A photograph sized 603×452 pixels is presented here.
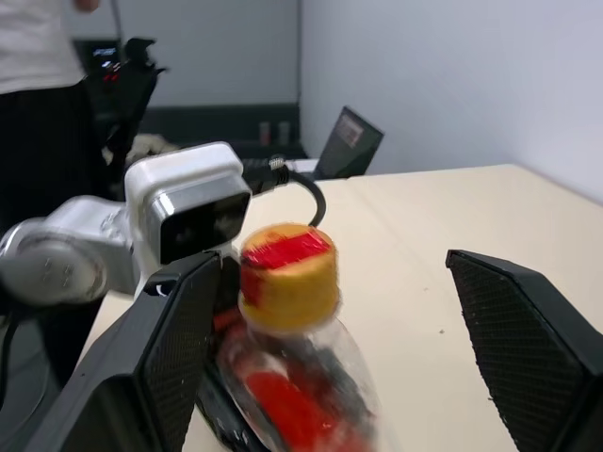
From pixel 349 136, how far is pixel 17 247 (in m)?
0.896

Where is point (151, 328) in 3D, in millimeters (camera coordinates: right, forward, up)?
(-26, 65, -18)

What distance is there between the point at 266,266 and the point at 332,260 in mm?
24

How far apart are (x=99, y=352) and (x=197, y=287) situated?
0.085ft

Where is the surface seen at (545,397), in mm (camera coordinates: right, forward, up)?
(44, 65, -30)

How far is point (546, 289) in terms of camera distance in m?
0.073

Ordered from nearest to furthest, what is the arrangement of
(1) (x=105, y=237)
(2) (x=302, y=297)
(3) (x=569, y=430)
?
(3) (x=569, y=430) → (2) (x=302, y=297) → (1) (x=105, y=237)

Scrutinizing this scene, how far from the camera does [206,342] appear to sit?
0.090m

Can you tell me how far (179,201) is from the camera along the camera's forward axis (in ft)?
0.455

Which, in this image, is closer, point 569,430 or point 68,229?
point 569,430

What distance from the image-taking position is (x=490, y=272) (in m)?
0.084

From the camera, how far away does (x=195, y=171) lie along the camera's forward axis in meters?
0.148

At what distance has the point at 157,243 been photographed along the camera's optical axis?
5.57 inches

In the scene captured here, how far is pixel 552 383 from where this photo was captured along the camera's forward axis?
0.064 metres

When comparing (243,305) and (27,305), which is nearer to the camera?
(243,305)

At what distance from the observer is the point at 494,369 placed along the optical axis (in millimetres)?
81

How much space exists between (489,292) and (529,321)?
1.4cm

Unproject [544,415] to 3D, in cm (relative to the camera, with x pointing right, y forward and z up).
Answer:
(4.4, 6.6, -3.4)

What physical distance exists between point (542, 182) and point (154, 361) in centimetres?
83.7

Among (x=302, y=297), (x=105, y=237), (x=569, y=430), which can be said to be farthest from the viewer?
(x=105, y=237)

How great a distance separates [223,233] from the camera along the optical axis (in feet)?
0.525

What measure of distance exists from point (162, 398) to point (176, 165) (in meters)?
0.103
